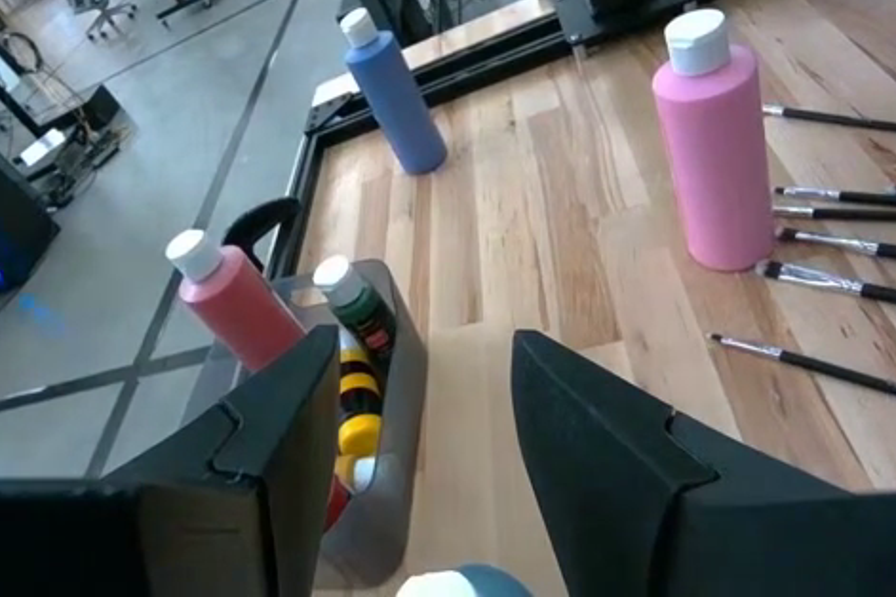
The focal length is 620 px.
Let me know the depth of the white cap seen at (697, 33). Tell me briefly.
Looks like 0.300 m.
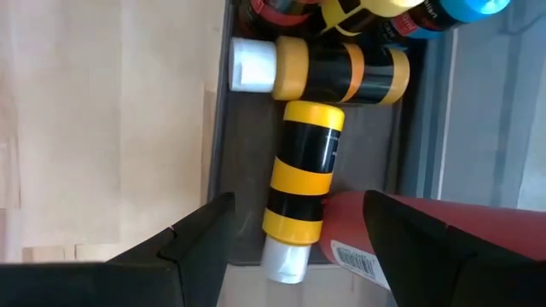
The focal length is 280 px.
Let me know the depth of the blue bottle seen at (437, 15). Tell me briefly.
Looks like 0.126 m.
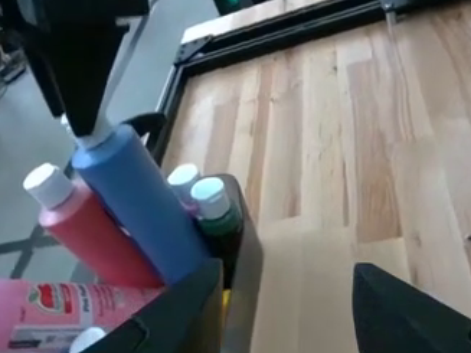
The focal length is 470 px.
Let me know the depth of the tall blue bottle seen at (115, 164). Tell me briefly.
Looks like 0.312 m.
